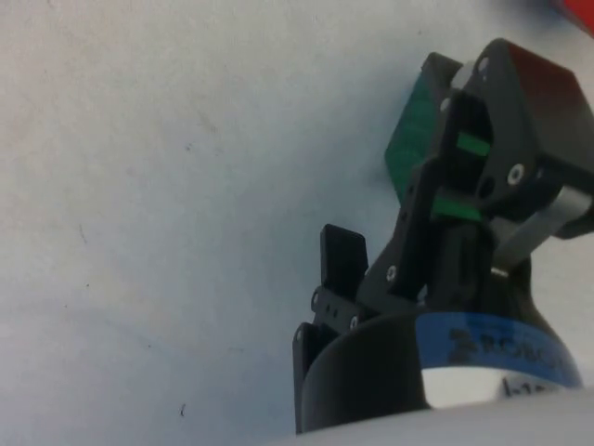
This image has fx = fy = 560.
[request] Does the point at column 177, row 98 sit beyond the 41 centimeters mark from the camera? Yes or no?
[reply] No.
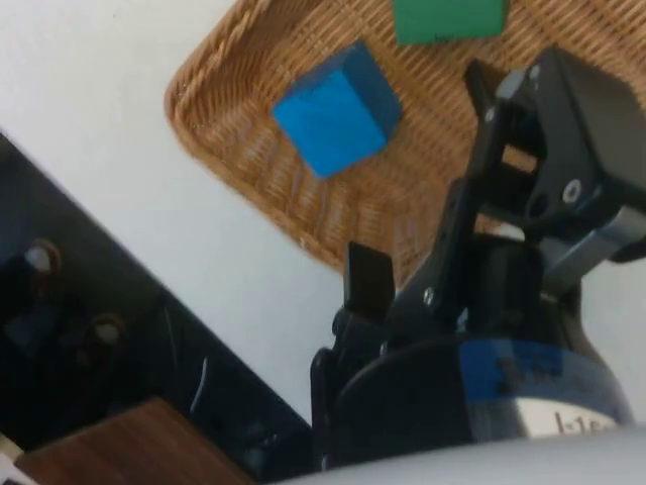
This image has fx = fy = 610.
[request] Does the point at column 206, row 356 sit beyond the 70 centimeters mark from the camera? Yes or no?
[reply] Yes.
